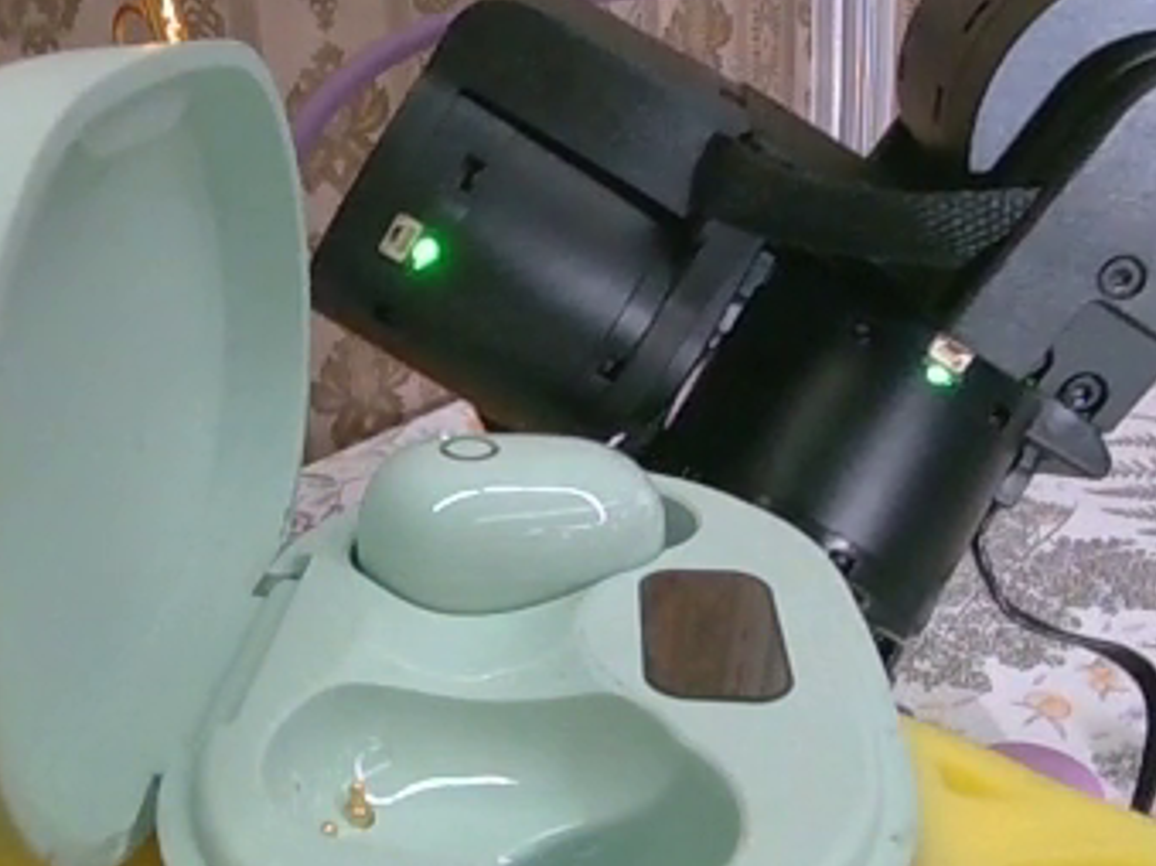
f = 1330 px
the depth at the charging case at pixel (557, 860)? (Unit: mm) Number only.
67
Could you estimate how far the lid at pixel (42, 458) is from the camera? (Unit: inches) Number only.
2.6
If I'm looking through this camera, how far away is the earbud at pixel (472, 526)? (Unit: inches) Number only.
3.4
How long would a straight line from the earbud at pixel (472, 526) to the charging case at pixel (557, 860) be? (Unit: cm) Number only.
2.4
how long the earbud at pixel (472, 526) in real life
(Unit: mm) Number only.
21
